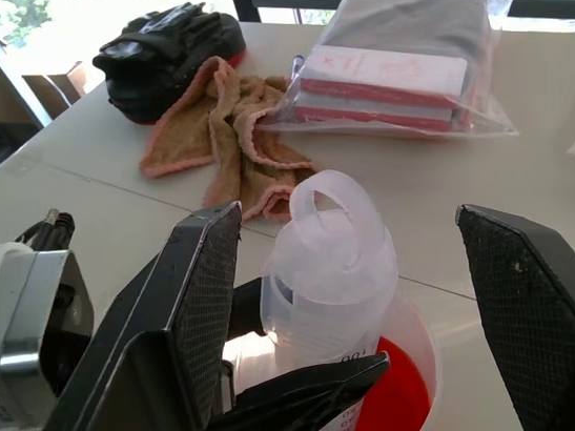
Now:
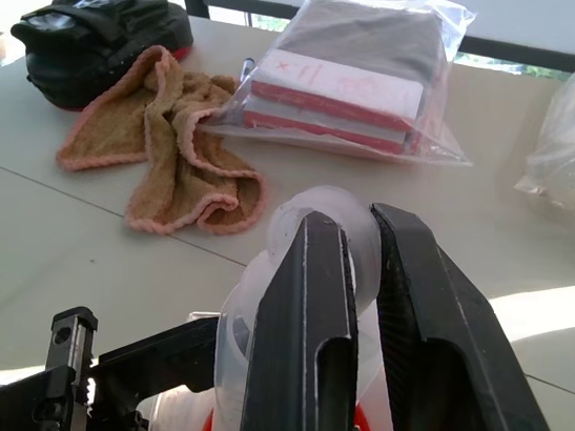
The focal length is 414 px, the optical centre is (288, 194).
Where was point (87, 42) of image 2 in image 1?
[154, 62]
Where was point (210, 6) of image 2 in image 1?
[260, 8]
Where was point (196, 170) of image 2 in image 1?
[257, 166]
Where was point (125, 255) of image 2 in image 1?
hidden
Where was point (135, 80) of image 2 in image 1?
[197, 90]
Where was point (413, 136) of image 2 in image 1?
[460, 112]
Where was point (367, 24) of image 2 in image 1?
[408, 7]
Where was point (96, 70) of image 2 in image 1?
[164, 87]
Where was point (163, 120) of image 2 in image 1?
[225, 124]
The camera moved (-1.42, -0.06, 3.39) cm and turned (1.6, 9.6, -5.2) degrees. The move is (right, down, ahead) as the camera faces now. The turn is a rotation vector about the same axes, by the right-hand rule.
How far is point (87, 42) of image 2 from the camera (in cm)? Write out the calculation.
Same point in image 1: (154, 62)
Lens distortion: small
Without the rotation = (154, 62) rotated by (-1.6, -9.6, 5.2) degrees = (87, 50)
Disparity in y = 50 − 42 = 8 px, too small to triangulate
Depth ≈ 46.2 cm
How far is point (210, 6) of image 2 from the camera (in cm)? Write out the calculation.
Same point in image 1: (260, 8)
Lens distortion: small
Without the rotation = (260, 8) rotated by (-1.6, -9.6, 5.2) degrees = (207, 13)
Disparity in y = 13 − 6 = 7 px, too small to triangulate
Depth ≈ 95.8 cm
